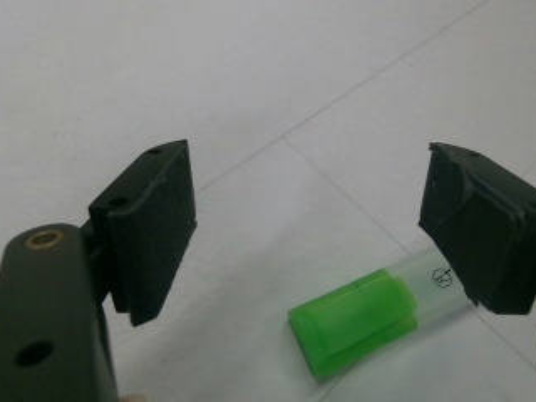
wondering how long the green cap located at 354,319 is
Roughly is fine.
around 44 mm
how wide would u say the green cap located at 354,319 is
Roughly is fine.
23 mm or so.
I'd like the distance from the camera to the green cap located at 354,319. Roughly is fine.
127 mm.
